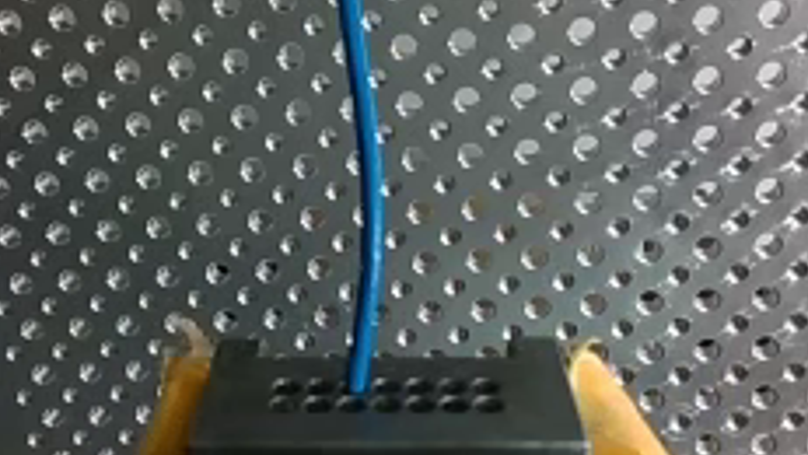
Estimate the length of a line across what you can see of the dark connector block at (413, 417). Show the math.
Real size ≈ 3.9 cm
Opposite edges: (193, 420), (578, 416)
Apparent size = √((578 − 193)² + (420 − 416)²) = 385 px
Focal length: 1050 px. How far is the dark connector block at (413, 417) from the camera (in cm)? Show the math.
Distance from the camera = focal length × real size ÷ apparent size = 1050 × 3.9 ÷ 385 = 10.6 cm
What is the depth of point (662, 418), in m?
0.400
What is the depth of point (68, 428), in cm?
43.6
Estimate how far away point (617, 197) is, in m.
0.370
